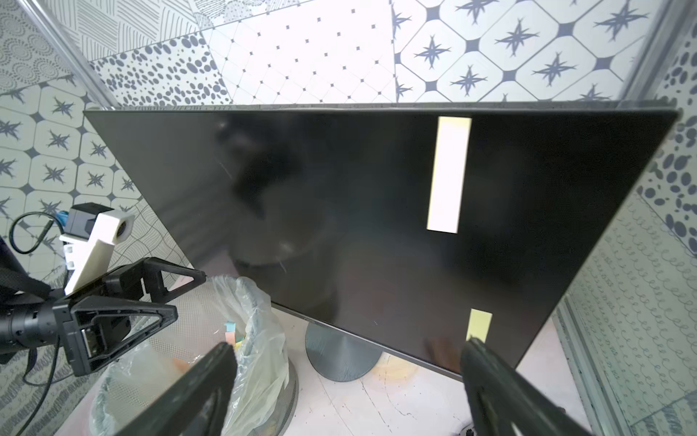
nearest pick (the spot at (388, 124), the spot at (453, 410))	spot at (388, 124)
nearest pick (the spot at (277, 83), the spot at (114, 89))	spot at (277, 83)
nearest pick (the spot at (180, 36), the spot at (437, 147))	spot at (437, 147)
depth to the spot at (215, 214) (millimetres)	372
point-to-point distance the spot at (453, 410)–the spot at (180, 36) (millimetres)	935
